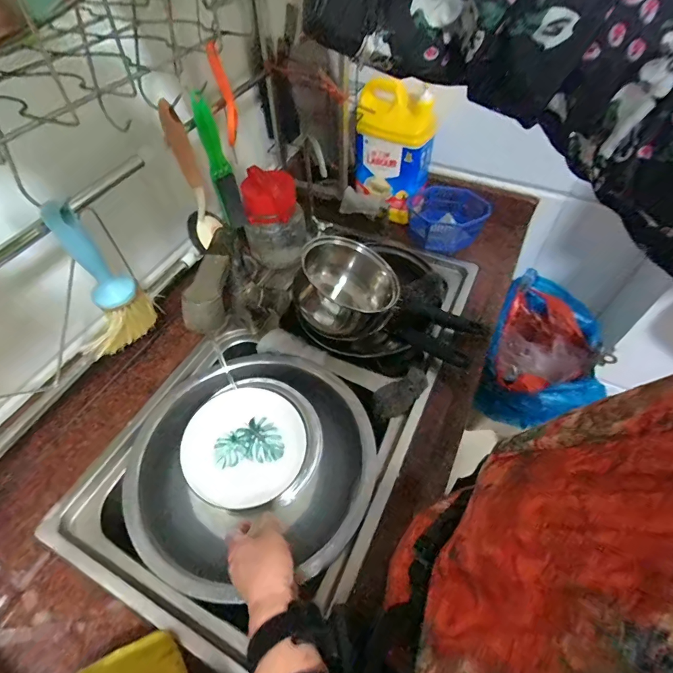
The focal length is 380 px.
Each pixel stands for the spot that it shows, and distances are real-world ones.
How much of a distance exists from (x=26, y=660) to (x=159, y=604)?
0.152 m

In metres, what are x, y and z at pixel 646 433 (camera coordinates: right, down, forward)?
(0.165, 0.052, 0.203)

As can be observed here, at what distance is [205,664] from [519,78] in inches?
22.84

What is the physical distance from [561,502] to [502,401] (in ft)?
1.552

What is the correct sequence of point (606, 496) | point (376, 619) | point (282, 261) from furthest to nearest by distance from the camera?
1. point (282, 261)
2. point (376, 619)
3. point (606, 496)

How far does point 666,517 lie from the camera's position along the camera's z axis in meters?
0.181

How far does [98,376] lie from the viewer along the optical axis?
623 millimetres

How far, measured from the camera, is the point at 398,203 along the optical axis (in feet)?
2.698

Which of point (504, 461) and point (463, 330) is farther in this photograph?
point (463, 330)

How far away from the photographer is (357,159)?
0.806 meters

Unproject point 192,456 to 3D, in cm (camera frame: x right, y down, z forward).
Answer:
(-20.8, 17.3, 55.2)

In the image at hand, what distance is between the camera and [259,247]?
0.742 meters

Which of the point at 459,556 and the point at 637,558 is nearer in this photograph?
the point at 637,558

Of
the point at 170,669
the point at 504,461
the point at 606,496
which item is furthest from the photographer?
the point at 170,669

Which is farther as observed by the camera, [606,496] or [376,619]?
[376,619]

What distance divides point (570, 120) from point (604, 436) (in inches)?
7.17

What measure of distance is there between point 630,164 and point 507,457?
19.9 cm

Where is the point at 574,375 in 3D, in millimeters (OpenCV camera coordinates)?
(435, 70, 698)

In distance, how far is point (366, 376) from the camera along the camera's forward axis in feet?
2.100

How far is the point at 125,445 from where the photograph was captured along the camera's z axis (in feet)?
1.894

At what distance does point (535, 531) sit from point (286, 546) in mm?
261

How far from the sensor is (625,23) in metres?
0.172

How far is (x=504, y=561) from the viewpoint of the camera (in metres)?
0.234
